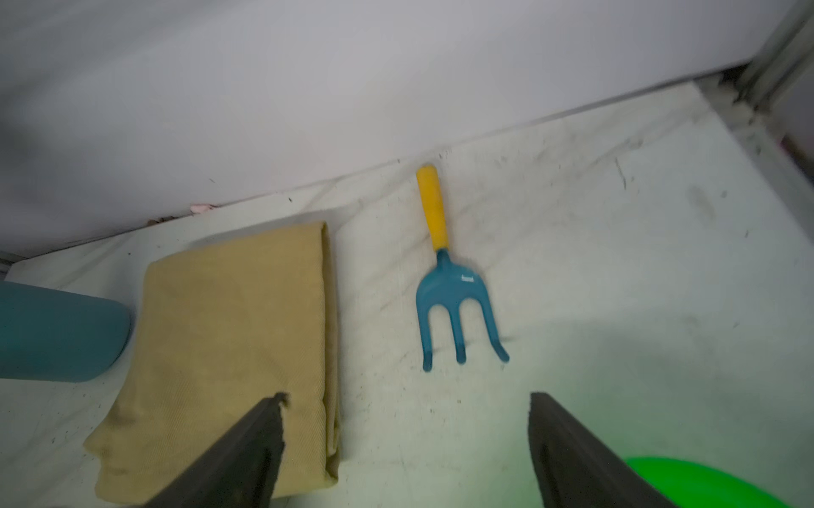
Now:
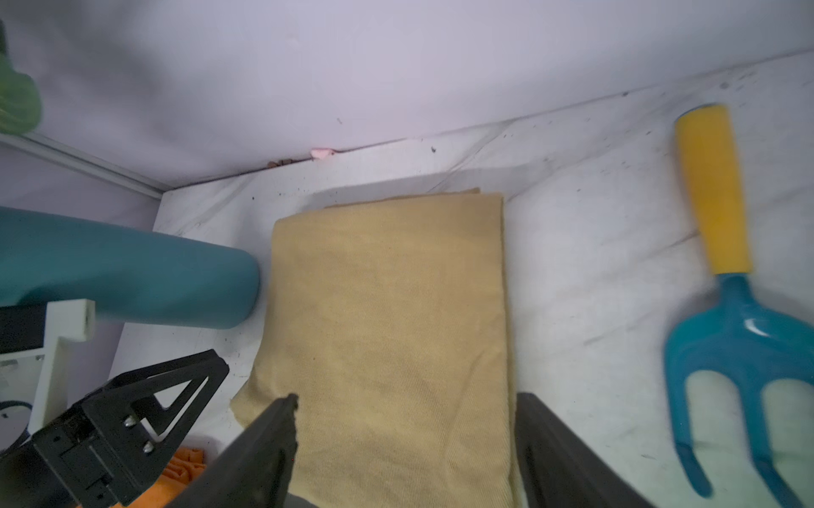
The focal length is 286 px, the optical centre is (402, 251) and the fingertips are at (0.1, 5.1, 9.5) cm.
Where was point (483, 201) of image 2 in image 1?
[312, 226]
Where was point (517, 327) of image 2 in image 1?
[343, 308]
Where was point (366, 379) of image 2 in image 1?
[227, 373]
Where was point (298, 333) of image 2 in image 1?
[166, 354]
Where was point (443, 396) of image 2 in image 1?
[284, 363]
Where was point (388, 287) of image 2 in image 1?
[246, 297]
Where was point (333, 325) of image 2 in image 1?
[199, 338]
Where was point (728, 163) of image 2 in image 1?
[434, 193]
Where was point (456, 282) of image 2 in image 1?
[294, 281]
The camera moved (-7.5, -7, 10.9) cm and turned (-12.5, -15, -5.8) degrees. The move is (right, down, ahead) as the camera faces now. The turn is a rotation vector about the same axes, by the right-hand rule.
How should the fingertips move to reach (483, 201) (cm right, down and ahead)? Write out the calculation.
Same point in image 1: (312, 226)
Lens distortion: small
With the camera's turn undone = (312, 226) rotated by (12.5, 15, 5.8) degrees = (394, 158)
Shift in x = 394 - 483 = -89 px
Pixels from centre = 394 - 402 = -8 px
Depth = (focal length * move right - pixels from centre * move ahead) / shift = (286 * (-7.5) - (-8) * 10.9) / (-89) = (-2145 - (-87.2)) / (-89) = -2057.8 / (-89) = 23.1 cm
Right of the camera ~ 6.5 cm
Down from the camera ~ -3.7 cm
From the fingertips = (right, down, depth) - fingertips = (6.5, -3.7, 23.1) - (0.1, 5.1, 9.5) = (6.4, -8.8, 13.6) cm
Between the fingers? no
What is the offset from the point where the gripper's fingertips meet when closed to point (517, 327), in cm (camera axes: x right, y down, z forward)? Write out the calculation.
Same point in image 1: (343, 308)
Lens distortion: small
With the camera's turn undone = (343, 308) rotated by (12.5, 15, 5.8) degrees = (417, 242)
Shift in x = 417 - 517 = -100 px
Pixels from centre = 417 - 402 = 15 px
Depth = (focal length * move right - pixels from centre * move ahead) / shift = (286 * (-7.5) - 15 * 10.9) / (-100) = (-2145 - 163.5) / (-100) = -2308.5 / (-100) = 23.1 cm
Right of the camera ~ 9.3 cm
Down from the camera ~ 5.7 cm
From the fingertips = (right, down, depth) - fingertips = (9.3, 5.7, 23.1) - (0.1, 5.1, 9.5) = (9.2, 0.6, 13.6) cm
Between the fingers? no
